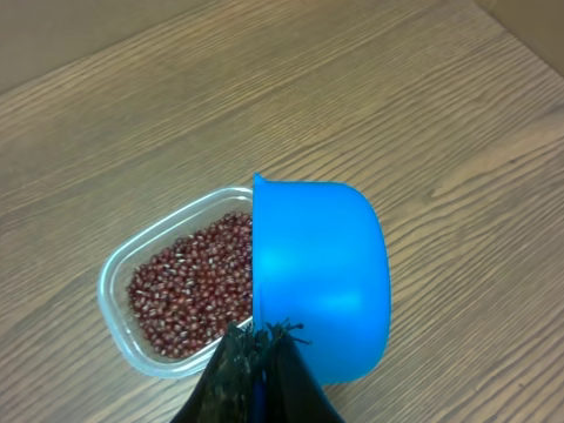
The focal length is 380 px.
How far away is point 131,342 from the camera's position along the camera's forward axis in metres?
0.28

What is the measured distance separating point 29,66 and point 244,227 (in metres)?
0.33

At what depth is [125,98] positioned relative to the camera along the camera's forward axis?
44.0 centimetres

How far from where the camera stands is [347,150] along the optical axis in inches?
16.96

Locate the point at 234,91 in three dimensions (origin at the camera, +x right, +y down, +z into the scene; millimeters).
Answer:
(-57, -144, 453)

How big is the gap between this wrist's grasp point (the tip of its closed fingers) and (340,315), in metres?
0.02

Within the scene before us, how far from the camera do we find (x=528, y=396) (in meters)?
0.35

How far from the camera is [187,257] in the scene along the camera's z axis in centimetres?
32.9

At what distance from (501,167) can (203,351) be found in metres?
0.38

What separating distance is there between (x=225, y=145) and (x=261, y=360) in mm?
368

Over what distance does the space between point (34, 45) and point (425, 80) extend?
0.46 meters

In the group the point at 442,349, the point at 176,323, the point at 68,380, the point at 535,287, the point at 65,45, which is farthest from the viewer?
the point at 65,45

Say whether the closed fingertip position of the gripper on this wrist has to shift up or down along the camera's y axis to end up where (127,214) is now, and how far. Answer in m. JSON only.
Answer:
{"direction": "up", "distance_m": 0.031}

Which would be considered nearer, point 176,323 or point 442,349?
point 176,323

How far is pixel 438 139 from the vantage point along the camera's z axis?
0.44m

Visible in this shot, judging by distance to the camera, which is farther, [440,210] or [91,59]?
[91,59]

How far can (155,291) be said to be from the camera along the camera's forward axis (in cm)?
31.7

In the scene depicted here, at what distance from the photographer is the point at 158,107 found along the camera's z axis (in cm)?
43.8

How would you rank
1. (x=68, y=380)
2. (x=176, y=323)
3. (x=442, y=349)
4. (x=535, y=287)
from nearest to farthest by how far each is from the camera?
1. (x=176, y=323)
2. (x=68, y=380)
3. (x=442, y=349)
4. (x=535, y=287)

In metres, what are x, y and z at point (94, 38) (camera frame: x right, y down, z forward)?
(-0.227, -0.210, 0.450)

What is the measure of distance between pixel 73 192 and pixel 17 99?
0.15 metres

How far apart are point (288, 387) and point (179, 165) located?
0.38 metres

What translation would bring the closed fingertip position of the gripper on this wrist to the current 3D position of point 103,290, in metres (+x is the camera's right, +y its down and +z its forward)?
(-0.133, 0.027, 0.192)

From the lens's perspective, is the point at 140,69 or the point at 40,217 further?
the point at 140,69

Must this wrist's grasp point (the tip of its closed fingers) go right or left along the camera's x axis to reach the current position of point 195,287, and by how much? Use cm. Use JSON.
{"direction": "left", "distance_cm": 6.9}

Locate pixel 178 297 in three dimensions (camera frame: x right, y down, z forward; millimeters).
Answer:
(-86, 72, 313)

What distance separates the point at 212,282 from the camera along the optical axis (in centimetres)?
31.9
